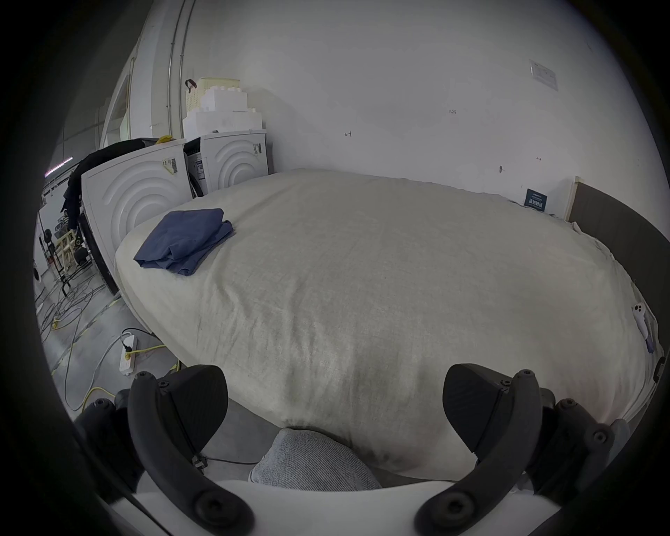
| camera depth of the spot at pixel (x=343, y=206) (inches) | 19.8 |
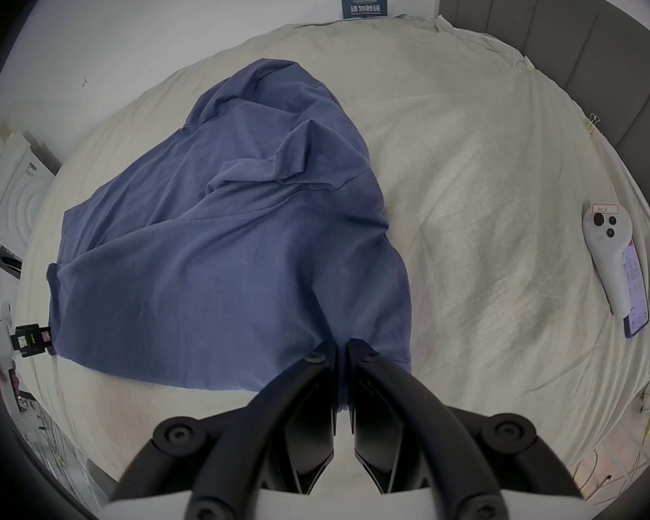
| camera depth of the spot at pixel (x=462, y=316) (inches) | 5.5 |
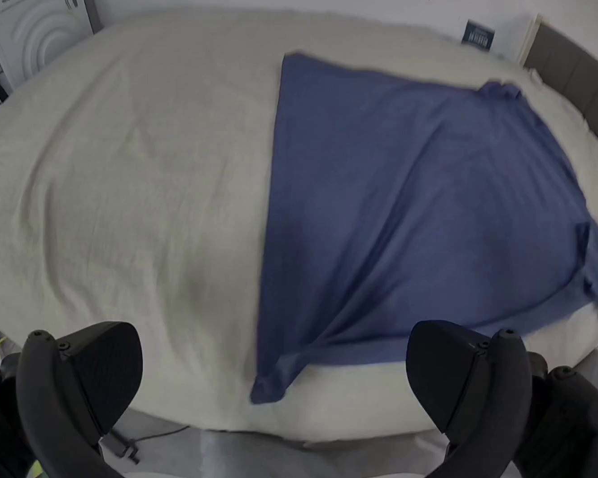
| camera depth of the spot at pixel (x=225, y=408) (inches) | 6.5 |
